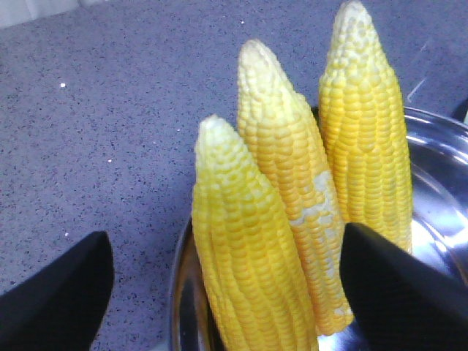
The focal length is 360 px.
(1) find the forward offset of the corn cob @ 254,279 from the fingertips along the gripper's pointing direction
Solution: Around 3 cm forward.
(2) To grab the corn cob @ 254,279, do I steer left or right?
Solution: Easy: right.
